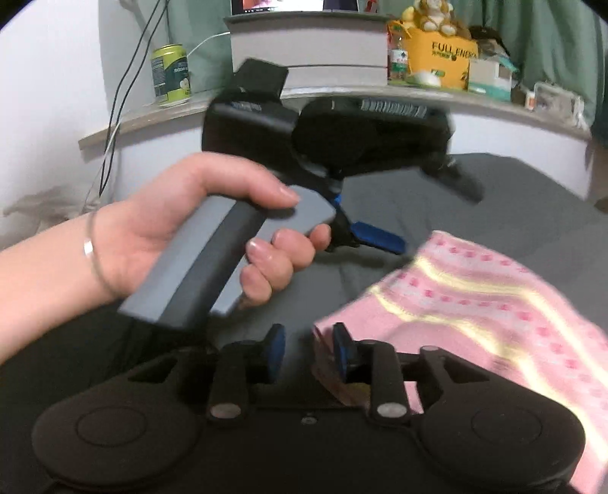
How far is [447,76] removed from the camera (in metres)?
0.809

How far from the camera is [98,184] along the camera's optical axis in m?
0.418

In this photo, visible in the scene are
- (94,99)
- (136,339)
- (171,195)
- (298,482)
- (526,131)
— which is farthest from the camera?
(526,131)

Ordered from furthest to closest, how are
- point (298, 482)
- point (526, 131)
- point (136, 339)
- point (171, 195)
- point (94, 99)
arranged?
point (526, 131)
point (94, 99)
point (136, 339)
point (171, 195)
point (298, 482)

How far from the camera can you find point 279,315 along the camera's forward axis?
251mm

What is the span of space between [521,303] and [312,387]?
0.536 feet

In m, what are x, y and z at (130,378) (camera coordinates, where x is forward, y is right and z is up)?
(0.063, -0.051, -0.033)

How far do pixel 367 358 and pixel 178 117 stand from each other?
0.509 m

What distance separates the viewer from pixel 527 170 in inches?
22.22

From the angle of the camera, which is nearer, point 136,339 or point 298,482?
point 298,482

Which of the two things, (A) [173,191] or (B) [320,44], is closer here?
(A) [173,191]

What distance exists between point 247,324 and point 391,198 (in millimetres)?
291

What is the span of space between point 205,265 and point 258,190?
4.6cm

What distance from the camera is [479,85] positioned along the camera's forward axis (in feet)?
2.579

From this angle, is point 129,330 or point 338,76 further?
point 338,76

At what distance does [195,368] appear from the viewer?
0.075 metres

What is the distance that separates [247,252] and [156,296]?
51mm

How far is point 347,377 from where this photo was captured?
0.292 feet

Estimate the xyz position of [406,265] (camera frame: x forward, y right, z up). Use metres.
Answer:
(0.292, 0.104, -0.004)

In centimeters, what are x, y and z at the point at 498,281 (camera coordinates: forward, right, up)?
(18.1, 14.4, -1.5)

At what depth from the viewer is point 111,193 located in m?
0.457

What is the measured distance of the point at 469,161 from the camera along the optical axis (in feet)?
1.870

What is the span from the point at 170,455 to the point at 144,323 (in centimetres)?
24.7
